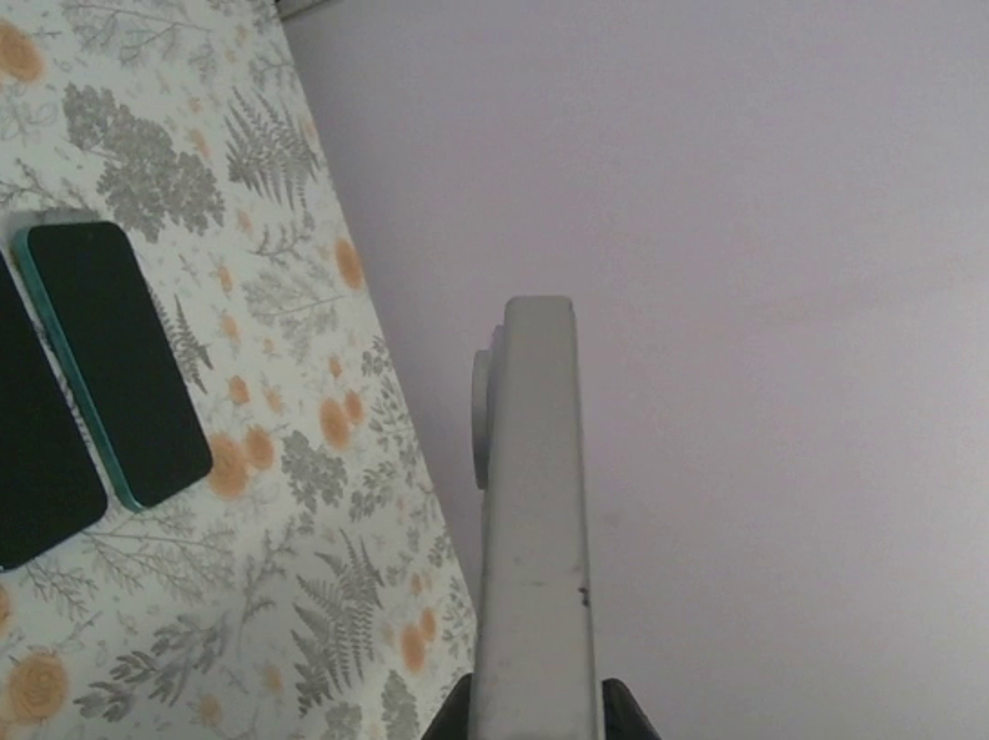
<question>To centre the teal case at (20, 236) by extending the frame, which side should I extend, left or right?</question>
<answer>left</answer>
<question>To centre the phone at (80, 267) in a zoomed-in view, which direction should the view window pan, left or right?</question>
<answer>left</answer>
